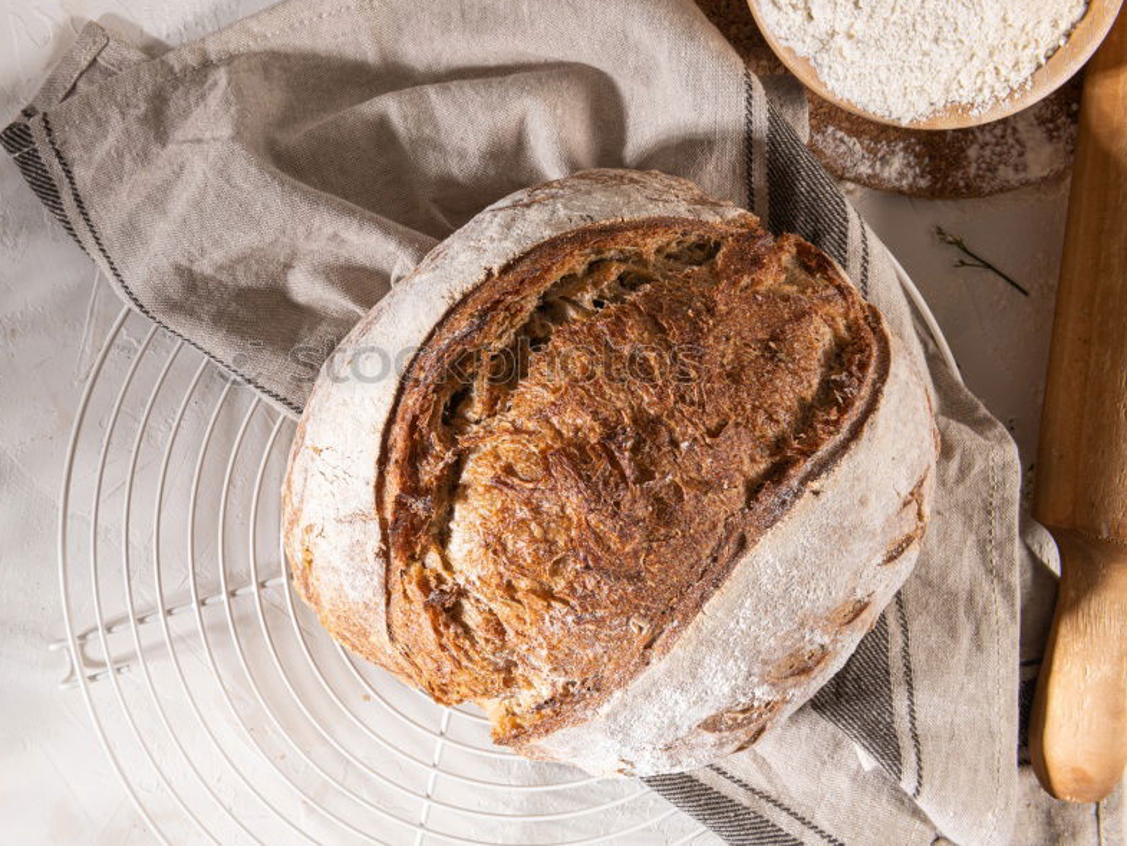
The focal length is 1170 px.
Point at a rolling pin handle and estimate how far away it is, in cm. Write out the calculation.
Position in the image: (1088, 668)
Endpoints: (1074, 800), (1106, 542)
Size in the image = sqrt((1106 - 1074)^2 + (800 - 542)^2) = 260 px
True size ≈ 9.4 cm
Distance = focal length * true size / size in the image = 1170 * 9.4 / 260 = 42.3 cm
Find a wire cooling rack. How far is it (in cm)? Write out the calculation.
Position in the image: (260, 655)
Endpoints: (66, 461), (712, 842)
Size in the image = sqrt((712 - 66)^2 + (842 - 461)^2) = 750 px
True size ≈ 29.2 cm
Distance = focal length * true size / size in the image = 1170 * 29.2 / 750 = 45.6 cm
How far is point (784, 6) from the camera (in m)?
0.40
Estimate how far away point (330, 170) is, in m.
0.42
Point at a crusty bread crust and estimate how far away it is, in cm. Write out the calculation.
Position in the image: (704, 545)
Endpoints: (284, 516), (933, 441)
Size in the image = sqrt((933 - 284)^2 + (516 - 441)^2) = 653 px
True size ≈ 18.8 cm
Distance = focal length * true size / size in the image = 1170 * 18.8 / 653 = 33.7 cm
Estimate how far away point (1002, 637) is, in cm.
42.0
